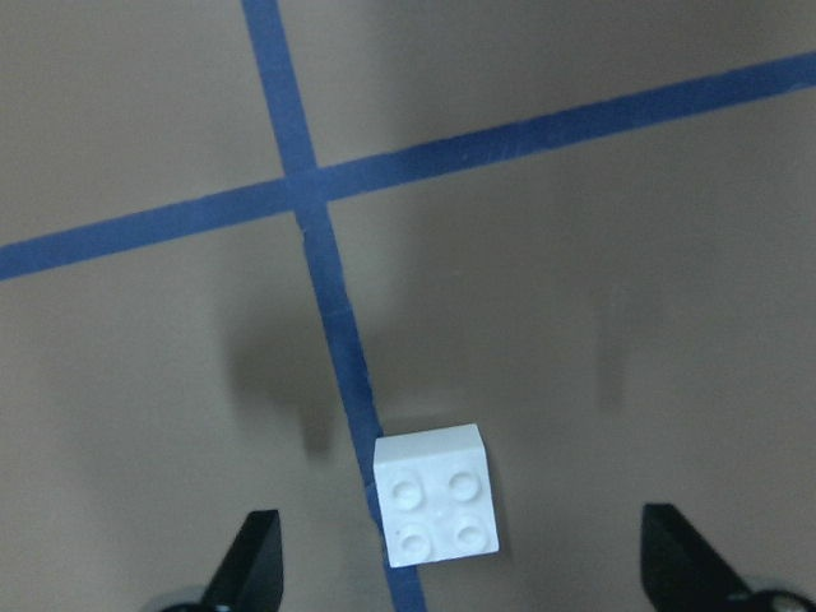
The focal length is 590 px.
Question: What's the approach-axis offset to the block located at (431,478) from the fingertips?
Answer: 0.009 m.

